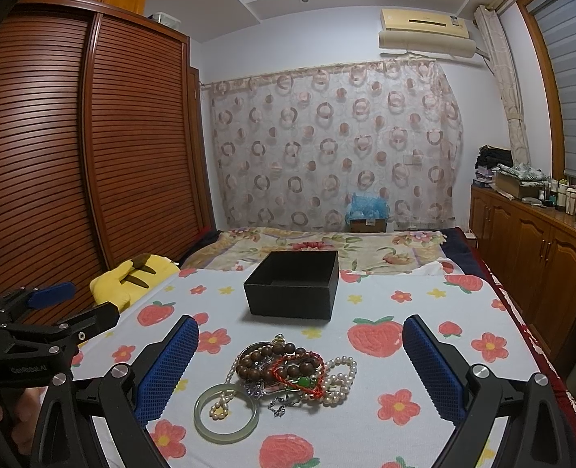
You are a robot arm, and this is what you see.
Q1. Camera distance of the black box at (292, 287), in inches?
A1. 13.4 inches

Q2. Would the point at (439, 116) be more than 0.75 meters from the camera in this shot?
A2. Yep

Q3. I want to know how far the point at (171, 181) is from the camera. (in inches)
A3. 48.6 inches

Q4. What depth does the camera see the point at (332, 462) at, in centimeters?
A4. 14.2 centimeters

